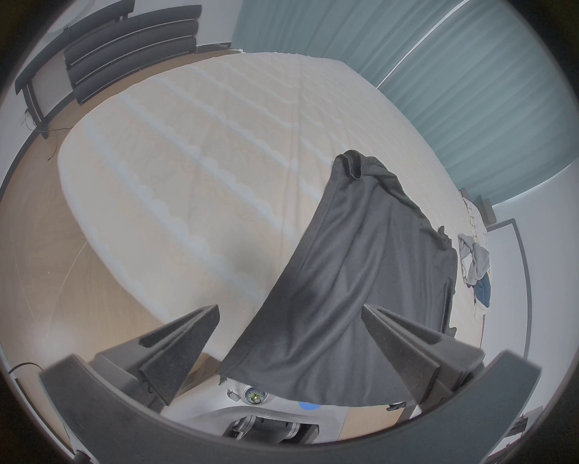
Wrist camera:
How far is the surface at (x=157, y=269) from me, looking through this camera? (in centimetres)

11.8 centimetres

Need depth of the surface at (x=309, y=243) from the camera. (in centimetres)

18.1 centimetres

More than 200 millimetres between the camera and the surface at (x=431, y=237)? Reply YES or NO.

YES

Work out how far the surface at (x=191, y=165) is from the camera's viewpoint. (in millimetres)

155 millimetres

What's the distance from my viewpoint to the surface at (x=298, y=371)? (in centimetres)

13.5 centimetres

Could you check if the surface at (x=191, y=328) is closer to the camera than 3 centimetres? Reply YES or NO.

NO

